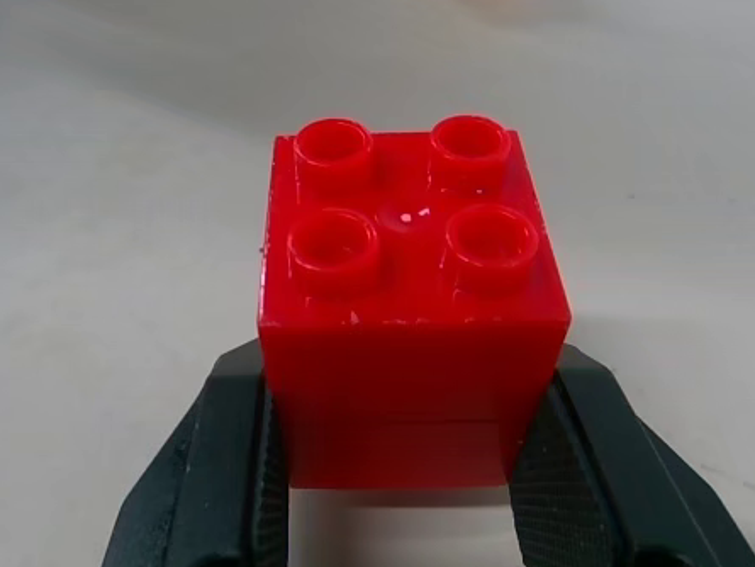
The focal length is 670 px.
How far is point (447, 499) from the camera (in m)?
0.098
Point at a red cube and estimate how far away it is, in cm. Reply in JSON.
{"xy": [413, 321], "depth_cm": 6.8}
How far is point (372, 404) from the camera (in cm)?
7.7
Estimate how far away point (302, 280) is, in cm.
7.0
